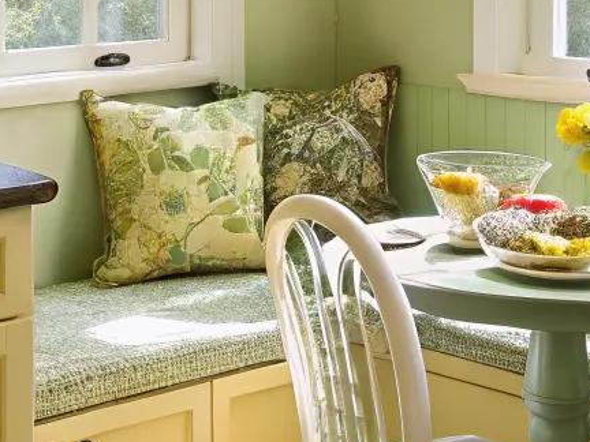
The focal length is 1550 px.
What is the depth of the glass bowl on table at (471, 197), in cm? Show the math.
Endpoints: (416, 166), (549, 166)
Physical size ≈ 24.4 cm
Size in the image = 549 - 416 = 133 px
Distance = focal length × physical size / size in the image = 1550 × 24.4 / 133 = 284.4 cm
